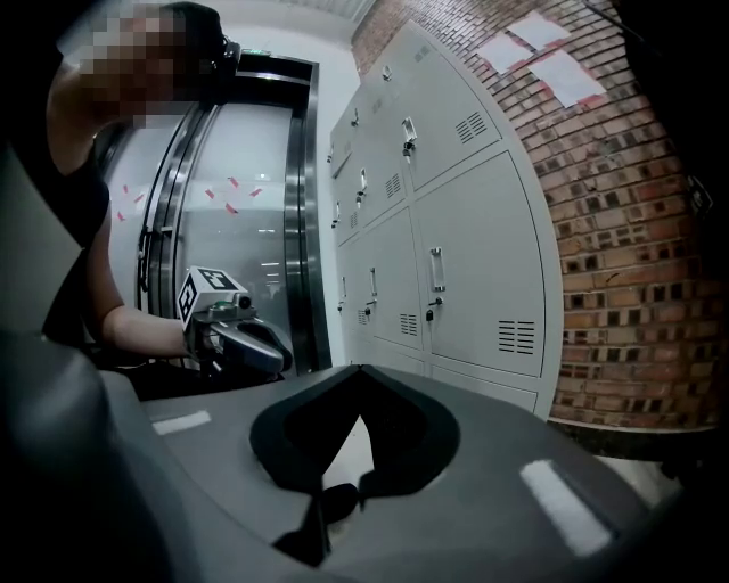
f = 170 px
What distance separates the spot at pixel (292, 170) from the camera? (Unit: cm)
102.9 centimeters
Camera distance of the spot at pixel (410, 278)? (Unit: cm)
47.5 centimeters
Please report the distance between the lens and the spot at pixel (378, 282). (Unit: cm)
61.3 centimeters
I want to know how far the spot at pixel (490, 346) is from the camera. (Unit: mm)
287 millimeters
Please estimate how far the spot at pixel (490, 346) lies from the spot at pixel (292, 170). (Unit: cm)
143.2 centimeters
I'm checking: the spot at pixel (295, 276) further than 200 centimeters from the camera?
no
